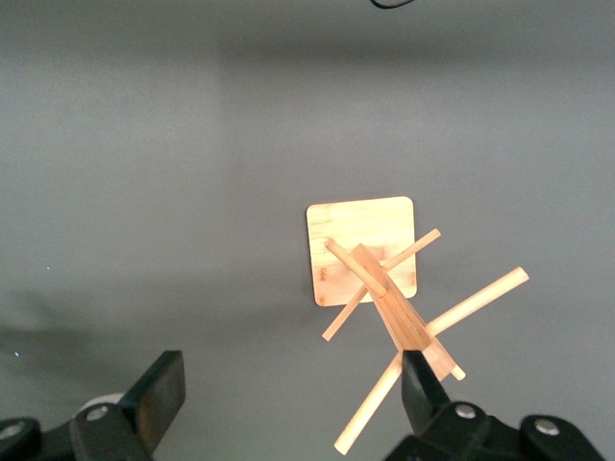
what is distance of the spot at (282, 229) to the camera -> 573 mm from the camera.
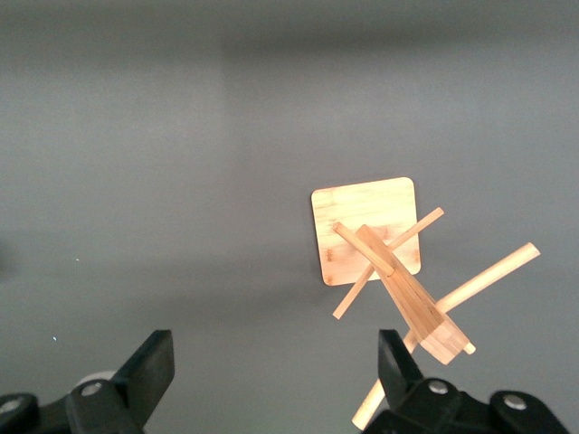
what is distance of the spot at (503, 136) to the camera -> 538 mm from the camera.
